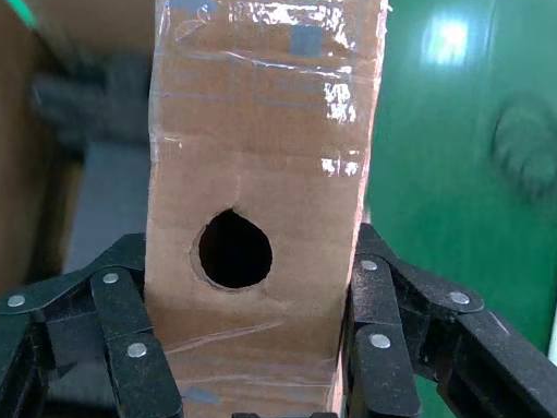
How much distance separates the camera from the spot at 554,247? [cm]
Approximately 56.7 centimetres.
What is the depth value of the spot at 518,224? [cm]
Approximately 55.8 centimetres.
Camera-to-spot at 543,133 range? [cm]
Approximately 56.0 centimetres.
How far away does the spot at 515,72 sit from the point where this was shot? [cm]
Approximately 55.0 centimetres.
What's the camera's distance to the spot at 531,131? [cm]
Approximately 55.7 centimetres.
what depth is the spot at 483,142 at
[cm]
Approximately 54.9 centimetres.
